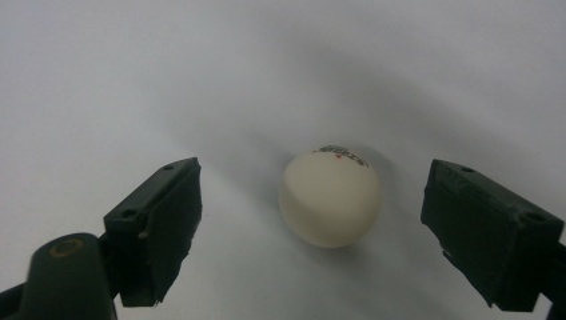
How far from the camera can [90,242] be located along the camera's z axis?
6.3cm

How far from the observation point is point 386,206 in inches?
5.16

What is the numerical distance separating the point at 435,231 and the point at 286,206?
51 mm

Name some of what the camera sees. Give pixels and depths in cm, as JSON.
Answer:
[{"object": "white ball", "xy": [329, 198], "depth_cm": 9.9}]

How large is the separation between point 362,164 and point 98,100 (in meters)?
0.14

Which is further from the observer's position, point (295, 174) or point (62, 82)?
point (62, 82)

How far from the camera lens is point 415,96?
13.3cm

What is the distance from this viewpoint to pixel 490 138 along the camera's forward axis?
128 mm

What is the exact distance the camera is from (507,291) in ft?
0.21

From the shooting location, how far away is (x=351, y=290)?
0.13 meters

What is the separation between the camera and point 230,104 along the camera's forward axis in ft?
0.47

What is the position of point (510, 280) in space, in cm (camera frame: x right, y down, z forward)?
(5.1, 2.7, 6.4)

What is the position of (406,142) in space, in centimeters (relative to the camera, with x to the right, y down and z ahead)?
(5.7, -0.9, 13.2)

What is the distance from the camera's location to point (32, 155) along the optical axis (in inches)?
6.08

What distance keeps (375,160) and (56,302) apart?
0.12 metres

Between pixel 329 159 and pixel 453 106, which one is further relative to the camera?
pixel 453 106

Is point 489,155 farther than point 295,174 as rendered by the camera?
Yes

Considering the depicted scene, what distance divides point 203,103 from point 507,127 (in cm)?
14.1
